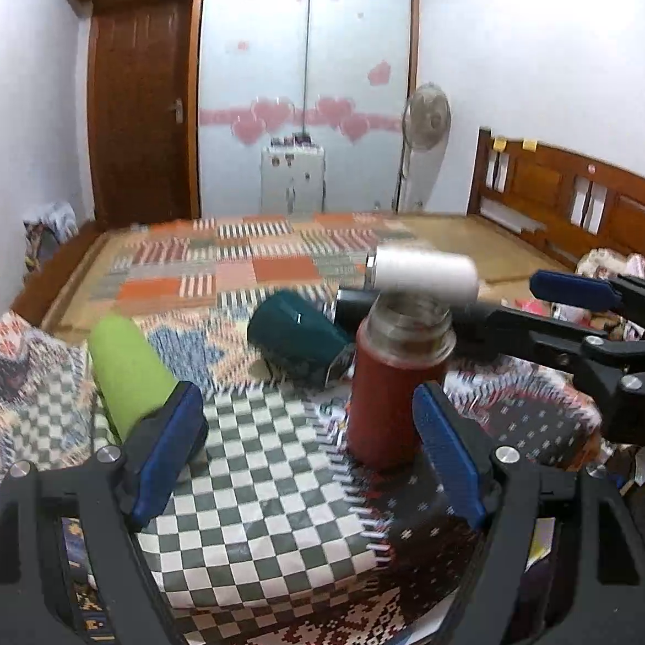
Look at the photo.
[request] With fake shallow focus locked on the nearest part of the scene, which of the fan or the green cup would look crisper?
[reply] The green cup.
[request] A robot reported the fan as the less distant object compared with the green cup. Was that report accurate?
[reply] No.
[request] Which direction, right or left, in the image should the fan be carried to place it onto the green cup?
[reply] Left.
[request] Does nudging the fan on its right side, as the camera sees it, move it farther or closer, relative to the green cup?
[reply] Closer.
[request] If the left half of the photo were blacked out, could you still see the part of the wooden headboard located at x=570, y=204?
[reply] Yes.
